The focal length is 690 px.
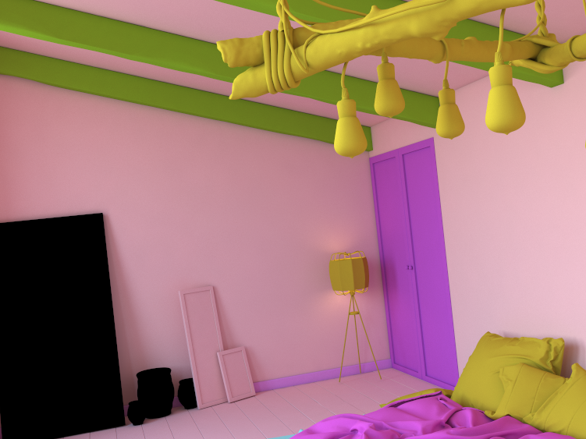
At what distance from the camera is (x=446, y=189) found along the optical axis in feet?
21.8

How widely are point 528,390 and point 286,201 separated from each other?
405cm

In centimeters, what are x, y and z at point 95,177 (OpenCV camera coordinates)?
(-212, -45, 754)

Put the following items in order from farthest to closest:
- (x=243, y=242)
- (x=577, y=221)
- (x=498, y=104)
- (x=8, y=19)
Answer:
1. (x=243, y=242)
2. (x=8, y=19)
3. (x=577, y=221)
4. (x=498, y=104)

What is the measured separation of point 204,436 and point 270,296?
2.02m

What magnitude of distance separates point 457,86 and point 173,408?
4528 millimetres

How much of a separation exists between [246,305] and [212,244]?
0.80 m

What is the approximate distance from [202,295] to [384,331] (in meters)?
2.28

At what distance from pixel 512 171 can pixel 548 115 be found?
2.11 feet

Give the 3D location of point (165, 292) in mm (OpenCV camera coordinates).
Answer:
(-1410, 810, 7693)

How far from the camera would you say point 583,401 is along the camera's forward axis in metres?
4.32

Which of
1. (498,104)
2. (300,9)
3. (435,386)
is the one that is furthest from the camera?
(435,386)

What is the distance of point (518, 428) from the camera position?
14.4ft

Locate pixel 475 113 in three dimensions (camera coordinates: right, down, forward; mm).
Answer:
(1605, -933, 6030)

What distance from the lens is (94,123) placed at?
7562 mm

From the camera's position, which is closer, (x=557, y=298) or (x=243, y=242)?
(x=557, y=298)

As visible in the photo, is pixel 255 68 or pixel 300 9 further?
pixel 300 9

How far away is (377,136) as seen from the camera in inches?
320

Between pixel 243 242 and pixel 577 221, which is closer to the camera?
pixel 577 221

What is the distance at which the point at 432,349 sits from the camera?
24.0 feet

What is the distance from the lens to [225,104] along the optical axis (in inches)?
308

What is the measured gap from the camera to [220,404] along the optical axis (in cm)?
756

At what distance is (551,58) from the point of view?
274cm
